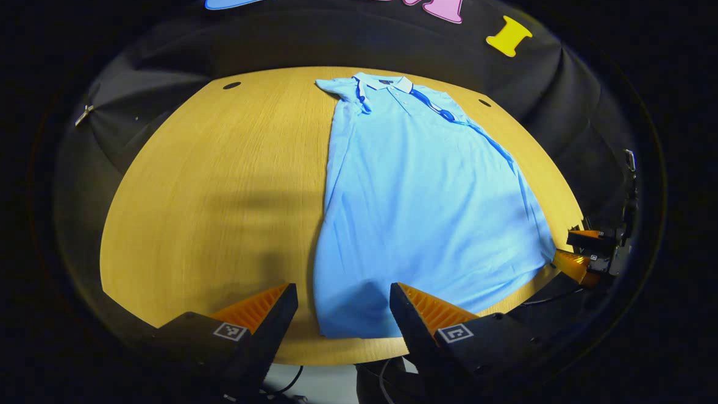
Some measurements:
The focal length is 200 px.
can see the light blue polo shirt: 1
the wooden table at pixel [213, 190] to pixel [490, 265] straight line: 34.7 cm
